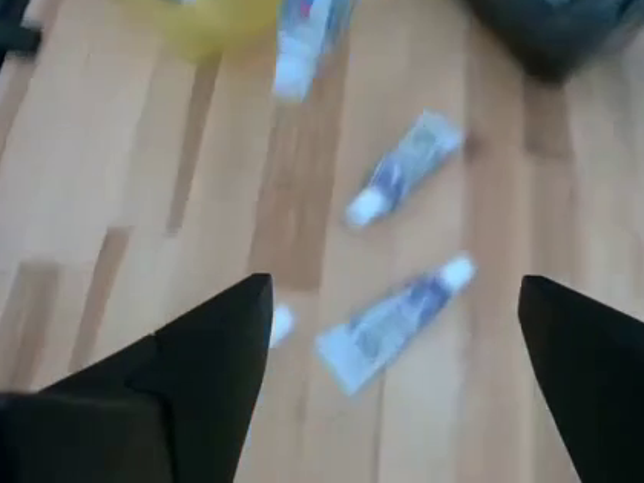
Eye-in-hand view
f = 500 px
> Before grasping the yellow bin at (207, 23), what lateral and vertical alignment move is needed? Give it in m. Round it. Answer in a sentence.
Correction is 0.10 m left and 0.06 m up.
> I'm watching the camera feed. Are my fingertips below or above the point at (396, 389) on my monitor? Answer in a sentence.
In the image, the fingertips are above the point at (396, 389).
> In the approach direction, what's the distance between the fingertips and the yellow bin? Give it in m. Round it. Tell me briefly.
Roughly 0.25 m.
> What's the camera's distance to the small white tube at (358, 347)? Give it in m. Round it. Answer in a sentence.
That's 0.29 m.
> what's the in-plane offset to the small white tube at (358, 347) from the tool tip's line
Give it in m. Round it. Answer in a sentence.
Translate 0.01 m left and 0.12 m down.
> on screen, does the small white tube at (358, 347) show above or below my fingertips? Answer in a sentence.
The small white tube at (358, 347) appears below the fingertips in the shot.
